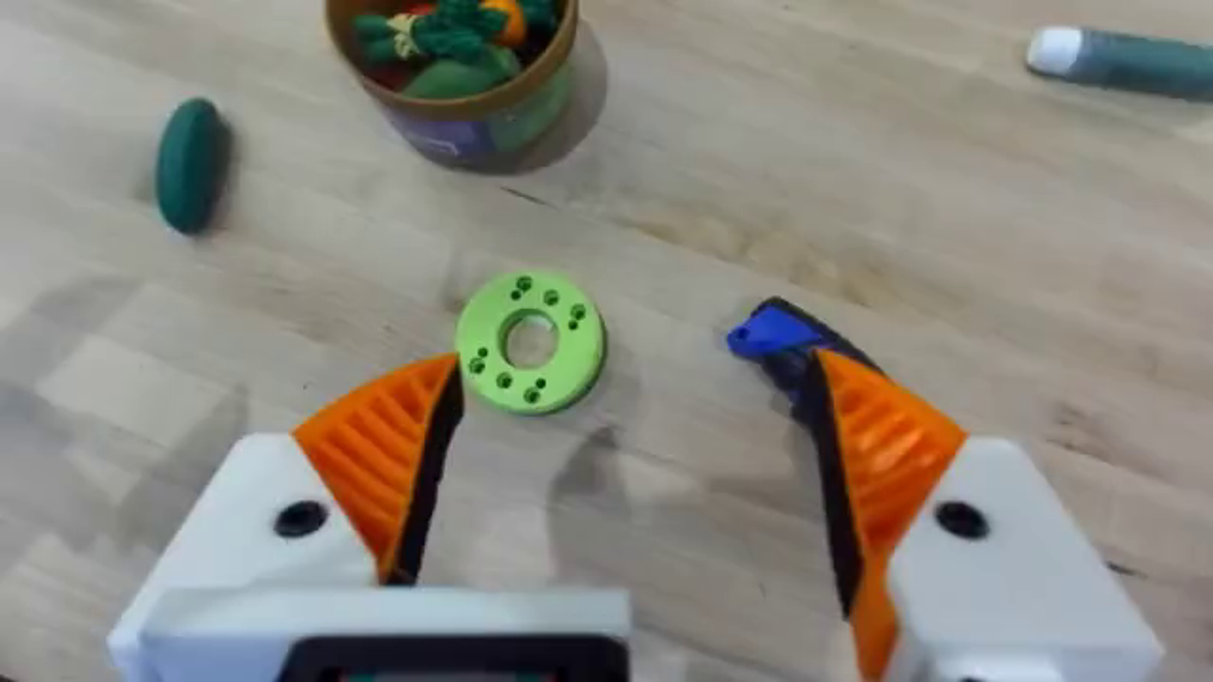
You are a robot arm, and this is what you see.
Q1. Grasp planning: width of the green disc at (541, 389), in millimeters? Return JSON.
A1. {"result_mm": 88}

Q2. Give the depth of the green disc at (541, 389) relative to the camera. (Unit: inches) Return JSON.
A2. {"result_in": 16.3}

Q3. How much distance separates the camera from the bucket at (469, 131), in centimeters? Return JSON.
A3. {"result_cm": 39.9}

